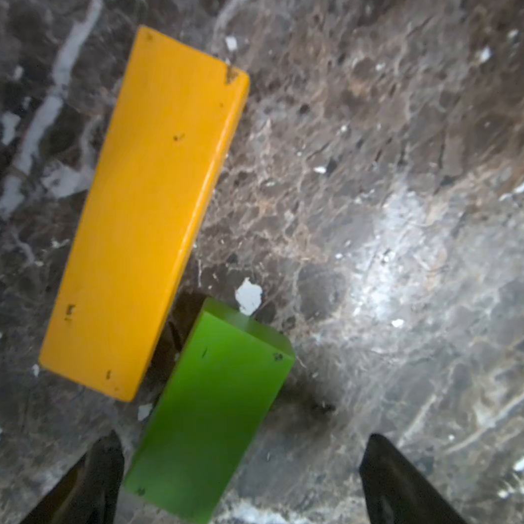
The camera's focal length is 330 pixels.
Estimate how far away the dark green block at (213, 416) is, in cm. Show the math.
Actual size ≈ 2.9 cm
Endpoints: (163, 392), (253, 435)
Size in the image = √((253 - 163)² + (435 - 392)²) = 100 px
Depth = focal length · actual size / size in the image = 330 · 2.9 / 100 = 9.6 cm
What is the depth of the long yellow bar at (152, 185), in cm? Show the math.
Actual size ≈ 8.9 cm
Endpoints: (88, 386), (196, 50)
Size in the image = √((196 - 88)² + (386 - 50)²) = 353 px
Depth = focal length · actual size / size in the image = 330 · 8.9 / 353 = 8.3 cm
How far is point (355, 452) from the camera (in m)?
0.113
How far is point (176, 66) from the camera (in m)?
0.082
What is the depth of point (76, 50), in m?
0.096
